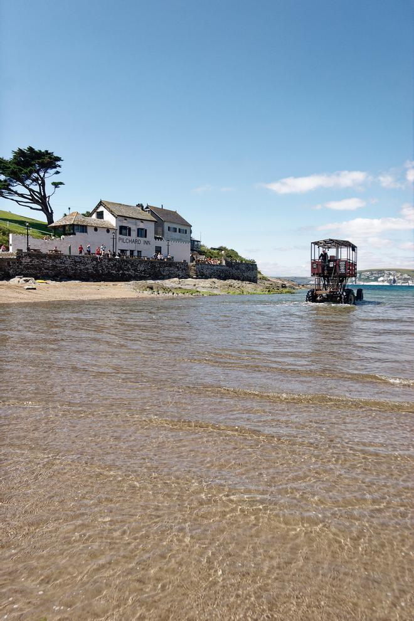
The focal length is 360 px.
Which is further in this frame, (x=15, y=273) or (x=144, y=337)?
(x=15, y=273)

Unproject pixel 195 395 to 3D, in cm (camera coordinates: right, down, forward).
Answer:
(-20, 149, 627)

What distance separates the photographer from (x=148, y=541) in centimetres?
267

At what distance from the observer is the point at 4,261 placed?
38625 mm

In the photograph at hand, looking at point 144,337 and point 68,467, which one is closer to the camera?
point 68,467

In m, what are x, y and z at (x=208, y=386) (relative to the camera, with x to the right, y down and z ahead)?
(0.03, 1.45, 6.87)

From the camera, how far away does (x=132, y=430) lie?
4664 mm

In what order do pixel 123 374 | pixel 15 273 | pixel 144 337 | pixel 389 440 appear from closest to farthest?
pixel 389 440, pixel 123 374, pixel 144 337, pixel 15 273

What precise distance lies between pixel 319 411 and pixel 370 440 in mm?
1111

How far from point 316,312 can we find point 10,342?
21602mm

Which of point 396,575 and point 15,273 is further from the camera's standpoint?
point 15,273

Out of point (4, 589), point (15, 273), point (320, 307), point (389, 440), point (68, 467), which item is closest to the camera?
point (4, 589)

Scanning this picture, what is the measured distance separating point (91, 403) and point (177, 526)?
335 cm

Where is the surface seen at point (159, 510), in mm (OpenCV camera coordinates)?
(-401, 1697, 3023)

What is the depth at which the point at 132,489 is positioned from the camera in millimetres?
3328

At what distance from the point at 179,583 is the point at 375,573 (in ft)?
4.33

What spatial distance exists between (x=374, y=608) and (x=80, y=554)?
194 cm

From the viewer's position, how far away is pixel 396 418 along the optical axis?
5.28 meters

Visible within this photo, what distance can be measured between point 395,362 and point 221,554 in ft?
26.8

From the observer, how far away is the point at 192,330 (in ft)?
49.0

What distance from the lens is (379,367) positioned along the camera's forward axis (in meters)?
8.66

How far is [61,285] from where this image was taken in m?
39.2

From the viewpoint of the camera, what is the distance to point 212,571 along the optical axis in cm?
241
